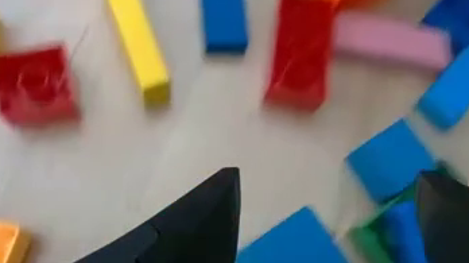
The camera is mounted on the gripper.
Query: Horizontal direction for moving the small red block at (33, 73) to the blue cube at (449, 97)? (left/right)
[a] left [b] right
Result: [b]
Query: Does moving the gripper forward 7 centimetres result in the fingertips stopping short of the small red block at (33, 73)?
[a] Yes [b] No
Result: [a]
